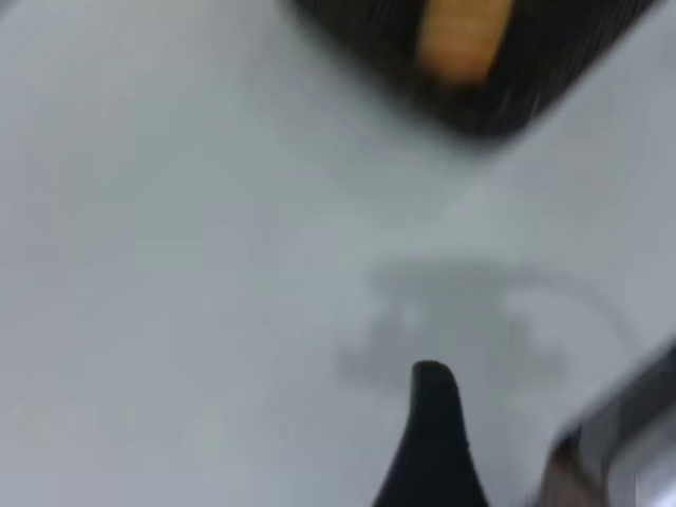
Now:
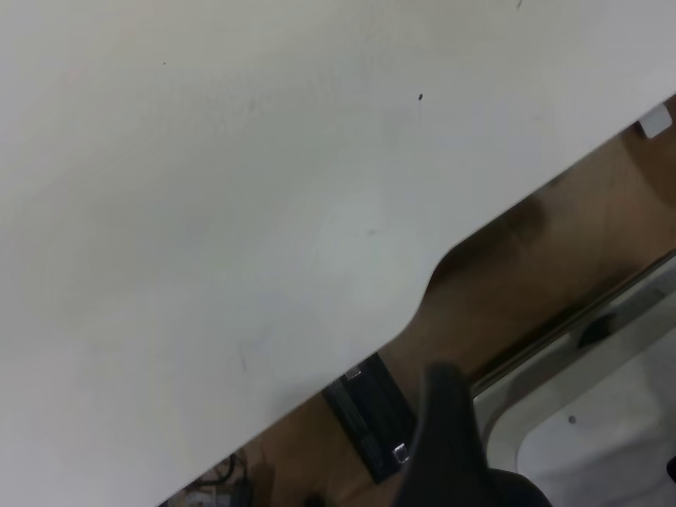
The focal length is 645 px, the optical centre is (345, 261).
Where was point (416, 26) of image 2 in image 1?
[497, 256]
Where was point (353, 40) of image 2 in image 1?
[446, 276]
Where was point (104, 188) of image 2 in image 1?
[274, 428]
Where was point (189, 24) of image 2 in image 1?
[313, 286]
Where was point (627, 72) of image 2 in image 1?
out of view
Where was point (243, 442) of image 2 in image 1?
out of view
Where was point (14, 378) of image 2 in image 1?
out of view
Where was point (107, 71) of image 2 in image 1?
[258, 335]
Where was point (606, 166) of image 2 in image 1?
out of view
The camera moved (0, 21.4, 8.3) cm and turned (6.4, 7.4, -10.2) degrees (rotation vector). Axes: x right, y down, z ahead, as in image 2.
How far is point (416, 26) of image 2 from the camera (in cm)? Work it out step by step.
Same point in image 1: (497, 256)
Lens distortion: small
Without the rotation = (497, 256) rotated by (-6.4, -7.4, 10.2) degrees = (404, 347)
Disparity in y = 347 - 26 = 321 px
Pixels from centre = 347 - 261 = 86 px
Depth = (focal length * move down - pixels from centre * move ahead) / disparity = (645 * 21.4 - 86 * 8.3) / 321 = (13803 - 713.8) / 321 = 13089.2 / 321 = 40.8 cm
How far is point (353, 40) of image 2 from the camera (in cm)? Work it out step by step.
Same point in image 1: (446, 276)
Lens distortion: small
Without the rotation = (446, 276) rotated by (-6.4, -7.4, 10.2) degrees = (352, 358)
Disparity in y = 358 - 40 = 318 px
Pixels from centre = 358 - 261 = 97 px
Depth = (focal length * move down - pixels from centre * move ahead) / disparity = (645 * 21.4 - 97 * 8.3) / 318 = (13803 - 805.1) / 318 = 12997.9 / 318 = 40.9 cm
